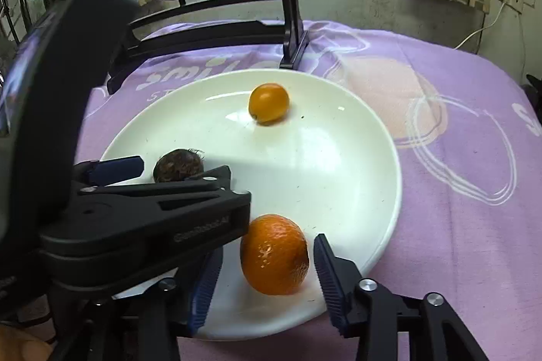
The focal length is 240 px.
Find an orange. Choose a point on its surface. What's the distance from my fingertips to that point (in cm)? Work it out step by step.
Where the fingertips would meet: pixel (270, 245), depth ≈ 12.9 cm
Orange: pixel (274, 254), depth ≈ 10.8 cm
Ahead = object depth - fingertip depth = 10.8 - 12.9 = -2.1 cm
Right of the fingertips ≈ 0.2 cm
Down from the fingertips ≈ -0.1 cm
Straight-line distance = √(ahead² + right² + down²) = √((-2.1)² + 0.2² + (-0.1)²) = 2.1 cm
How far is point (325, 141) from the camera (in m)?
0.20
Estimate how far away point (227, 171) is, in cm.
16.4
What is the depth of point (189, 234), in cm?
7.7
